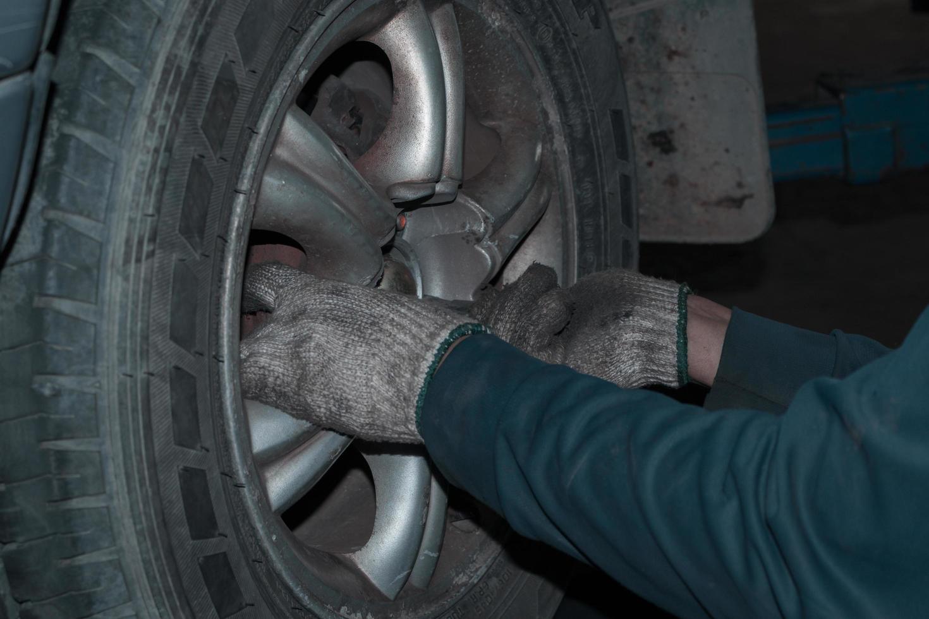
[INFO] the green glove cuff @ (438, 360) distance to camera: 114 cm.
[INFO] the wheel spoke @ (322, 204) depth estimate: 119 cm.
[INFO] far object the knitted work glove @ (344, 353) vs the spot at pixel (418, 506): The spot at pixel (418, 506).
